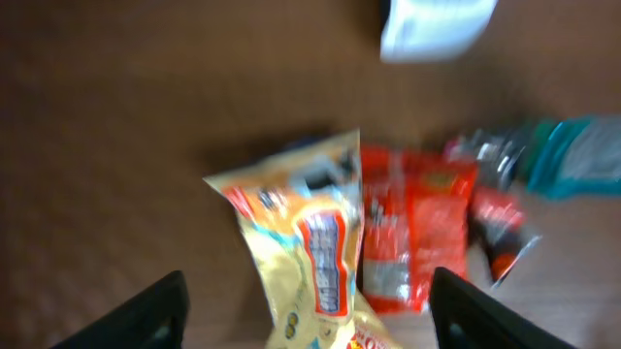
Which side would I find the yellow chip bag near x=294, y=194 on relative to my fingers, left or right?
Confirmed: left.

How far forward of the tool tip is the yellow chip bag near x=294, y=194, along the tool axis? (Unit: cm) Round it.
That'd be 15 cm.

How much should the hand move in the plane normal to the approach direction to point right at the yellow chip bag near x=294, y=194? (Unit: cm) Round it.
Move 1 cm left and 5 cm down.

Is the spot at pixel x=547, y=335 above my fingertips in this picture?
No.

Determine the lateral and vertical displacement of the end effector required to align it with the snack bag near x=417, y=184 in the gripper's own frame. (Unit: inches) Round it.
Move 4 in right and 2 in down.

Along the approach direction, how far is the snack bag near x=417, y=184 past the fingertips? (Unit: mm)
Roughly 172 mm ahead of the tips.

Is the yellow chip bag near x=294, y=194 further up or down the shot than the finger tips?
The yellow chip bag near x=294, y=194 is further up in the shot.

